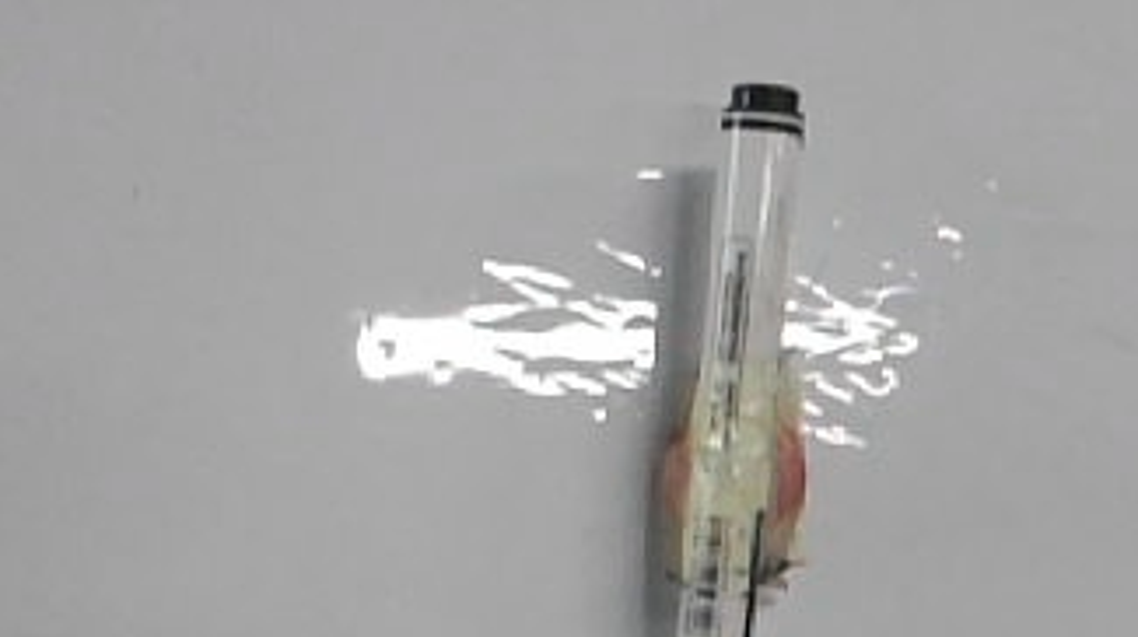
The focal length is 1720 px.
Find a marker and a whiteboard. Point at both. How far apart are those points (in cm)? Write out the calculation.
Marker: at (740, 397), depth ≈ 31.7 cm
Whiteboard: at (148, 218), depth ≈ 30.8 cm
Offset across the image ≈ 11.0 cm
Depth offset = 31.7 − 30.8 = 0.9 cm
Total distance = √(offset across the image² + depth offset²) = √(11.0² + 0.9²) = 11.0 cm
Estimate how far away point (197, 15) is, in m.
0.307
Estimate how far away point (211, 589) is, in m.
0.318
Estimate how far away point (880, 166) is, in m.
0.343
